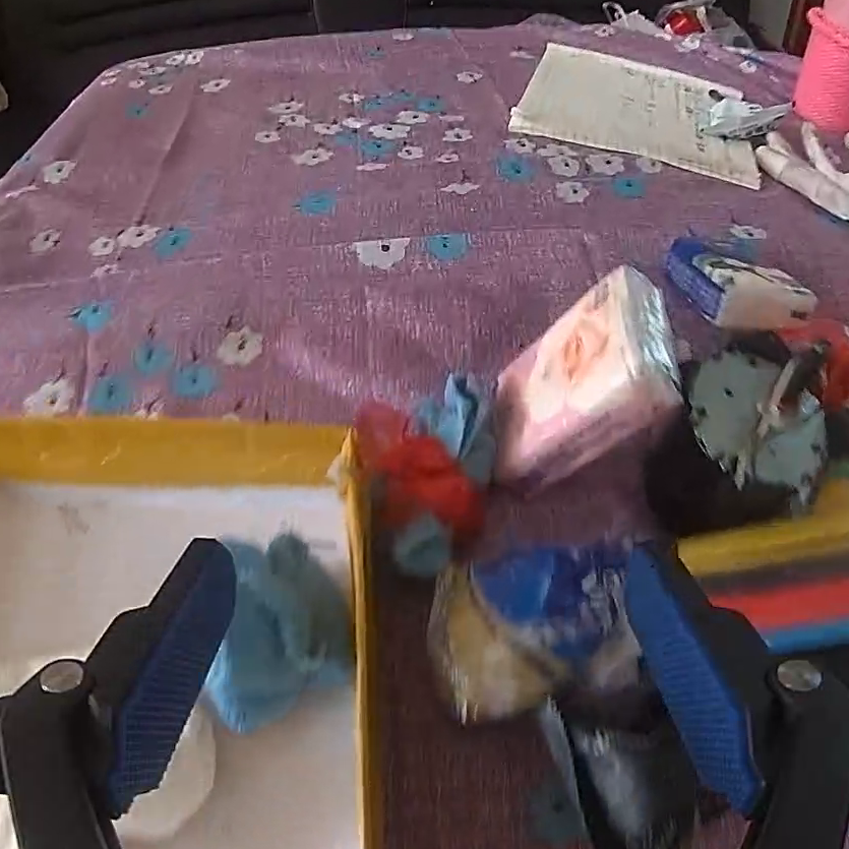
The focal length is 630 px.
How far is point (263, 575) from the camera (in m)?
0.162
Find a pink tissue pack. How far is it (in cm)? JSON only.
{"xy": [595, 381], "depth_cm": 19.7}
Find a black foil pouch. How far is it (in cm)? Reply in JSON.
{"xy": [617, 748], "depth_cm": 14.6}
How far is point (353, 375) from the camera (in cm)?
27.1
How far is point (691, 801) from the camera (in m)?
0.133
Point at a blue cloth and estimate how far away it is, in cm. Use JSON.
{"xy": [284, 644], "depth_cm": 15.9}
